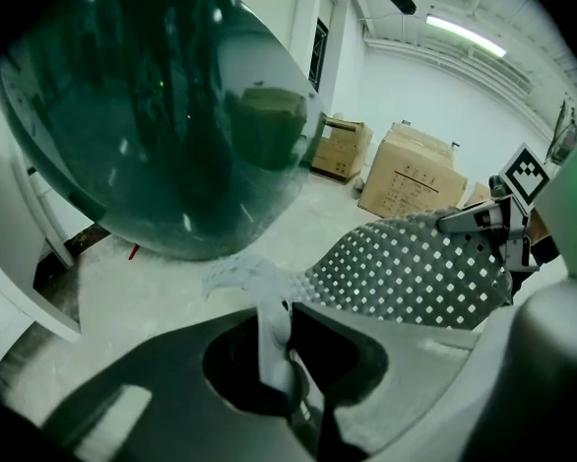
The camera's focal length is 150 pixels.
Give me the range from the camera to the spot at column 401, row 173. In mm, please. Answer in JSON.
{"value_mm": 671}
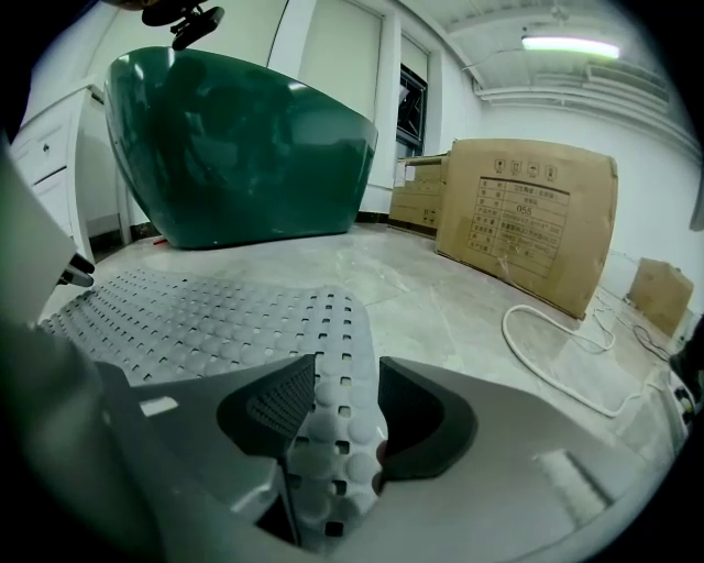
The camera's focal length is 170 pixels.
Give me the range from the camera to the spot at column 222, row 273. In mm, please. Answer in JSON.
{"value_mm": 306}
